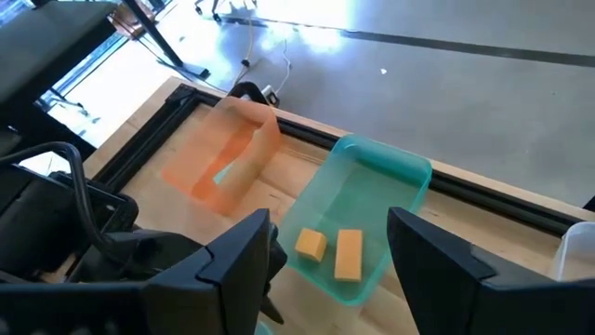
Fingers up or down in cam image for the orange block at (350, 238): down
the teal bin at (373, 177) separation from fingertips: 33.7cm
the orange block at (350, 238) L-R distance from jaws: right: 4.8cm
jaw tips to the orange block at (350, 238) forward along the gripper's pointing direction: 23.3cm
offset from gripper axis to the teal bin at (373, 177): right: 8.9cm, down: 10.9cm
